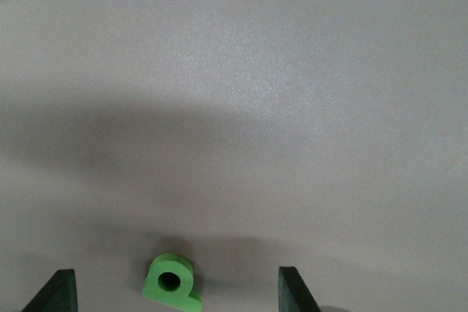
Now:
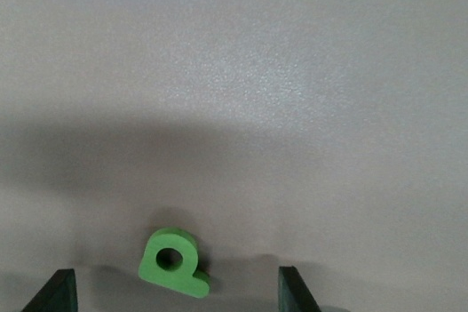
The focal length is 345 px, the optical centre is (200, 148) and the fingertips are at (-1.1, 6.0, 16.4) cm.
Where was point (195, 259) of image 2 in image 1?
[191, 281]
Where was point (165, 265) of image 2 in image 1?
[165, 286]
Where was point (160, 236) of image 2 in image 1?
[161, 263]
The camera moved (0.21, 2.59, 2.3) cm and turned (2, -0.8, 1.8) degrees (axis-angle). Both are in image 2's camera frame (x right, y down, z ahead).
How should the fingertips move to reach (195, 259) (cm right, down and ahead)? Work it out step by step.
Match in image 1: (191, 281)
Lens distortion: small
With the camera's turn undone = (191, 281) rotated by (-2, 0.8, -1.8) degrees = (200, 295)
Disparity in y = 295 − 259 = 36 px
Pixels from centre = 295 − 148 = 147 px
Depth = (focal length × move down − pixels from centre × move ahead) / disparity = (345 × 2.59 − 147 × 2.3) / 36 = (893.55 − 338.1) / 36 = 555.45 / 36 = 15.4 cm
Right of the camera = (x − centre x) × depth / focal length = (195 − 200) × 15.4 / 345 = -0.2 cm
Down from the camera = (y − centre y) × depth / focal length = (259 − 148) × 15.4 / 345 = 5.0 cm
Offset = (right, down, depth) − fingertips = (-0.2, 5.0, 15.4) − (-1.1, 6.0, 16.4) = (0.9, -1.0, -1.0) cm
If I closed now, would that point be between the fingertips? maybe
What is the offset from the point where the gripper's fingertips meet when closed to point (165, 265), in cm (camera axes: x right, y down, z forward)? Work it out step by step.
Match in image 1: (165, 286)
Lens distortion: small
With the camera's turn undone = (165, 286) rotated by (-2, 0.8, -1.8) degrees = (174, 301)
Disparity in y = 301 − 265 = 36 px
Pixels from centre = 301 − 148 = 153 px
Depth = (focal length × move down − pixels from centre × move ahead) / disparity = (345 × 2.59 − 153 × 2.3) / 36 = (893.55 − 351.9) / 36 = 541.65 / 36 = 15.0 cm
Right of the camera = (x − centre x) × depth / focal length = (165 − 200) × 15.0 / 345 = -1.5 cm
Down from the camera = (y − centre y) × depth / focal length = (265 − 148) × 15.0 / 345 = 5.1 cm
Offset = (right, down, depth) − fingertips = (-1.5, 5.1, 15.0) − (-1.1, 6.0, 16.4) = (-0.4, -0.9, -1.4) cm
If I closed now, would that point be between the fingertips? yes
